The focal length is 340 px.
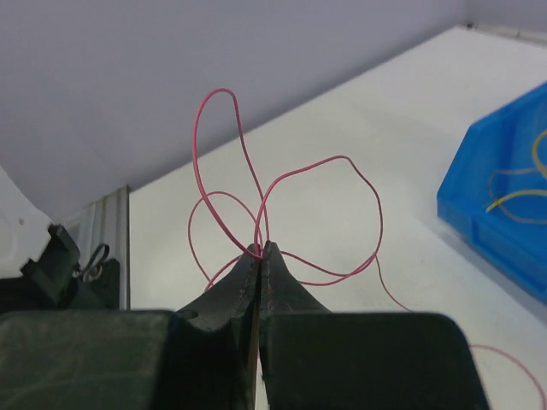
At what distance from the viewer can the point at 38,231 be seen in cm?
31.9

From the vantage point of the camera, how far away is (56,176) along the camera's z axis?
22.83 inches

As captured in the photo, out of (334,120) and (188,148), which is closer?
(334,120)

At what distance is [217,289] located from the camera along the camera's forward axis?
0.302ft

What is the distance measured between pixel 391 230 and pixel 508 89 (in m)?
0.280

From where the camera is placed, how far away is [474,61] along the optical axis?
0.522m

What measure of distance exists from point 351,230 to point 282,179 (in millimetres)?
145

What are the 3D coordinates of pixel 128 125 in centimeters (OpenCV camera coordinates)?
(-25.0, -13.9, 57.4)

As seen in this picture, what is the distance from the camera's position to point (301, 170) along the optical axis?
0.484 metres

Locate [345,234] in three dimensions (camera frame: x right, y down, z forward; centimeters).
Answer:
(7.9, 3.0, 37.9)

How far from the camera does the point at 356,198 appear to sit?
1.348ft

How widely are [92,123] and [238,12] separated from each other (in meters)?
0.297

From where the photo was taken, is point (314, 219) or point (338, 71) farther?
point (338, 71)

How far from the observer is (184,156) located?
25.16 inches

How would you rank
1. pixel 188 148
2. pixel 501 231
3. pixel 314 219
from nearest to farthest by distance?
pixel 501 231, pixel 314 219, pixel 188 148

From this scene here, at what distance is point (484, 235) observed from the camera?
273 mm

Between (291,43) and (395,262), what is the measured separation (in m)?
0.436
